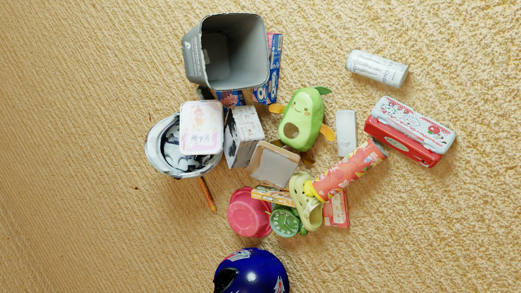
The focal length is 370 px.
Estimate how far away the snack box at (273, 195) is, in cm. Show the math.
Edges: (251, 191), (292, 199)
Actual size across the view ≈ 13.4 cm
Size in pixels = √((292 - 251)² + (199 - 191)²) = 42 px
Distance from the camera = focal length × actual size / size in pixels = 370 × 13.4 / 42 = 118.0 cm
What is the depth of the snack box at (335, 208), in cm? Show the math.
Edges: (343, 189), (343, 228)
Actual size across the view ≈ 11.6 cm
Size in pixels = 228 - 189 = 39 px
Distance from the camera = focal length × actual size / size in pixels = 370 × 11.6 / 39 = 110.1 cm
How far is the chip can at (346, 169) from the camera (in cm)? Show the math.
Edges: (308, 196), (381, 146)
Actual size across the view ≈ 24.0 cm
Size in pixels = √((381 - 308)² + (196 - 146)²) = 88 px
Distance from the camera = focal length × actual size / size in pixels = 370 × 24.0 / 88 = 100.9 cm
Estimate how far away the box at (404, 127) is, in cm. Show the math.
Edges: (372, 110), (446, 152)
Actual size across the view ≈ 21.4 cm
Size in pixels = √((446 - 372)² + (152 - 110)²) = 85 px
Distance from the camera = focal length × actual size / size in pixels = 370 × 21.4 / 85 = 93.2 cm
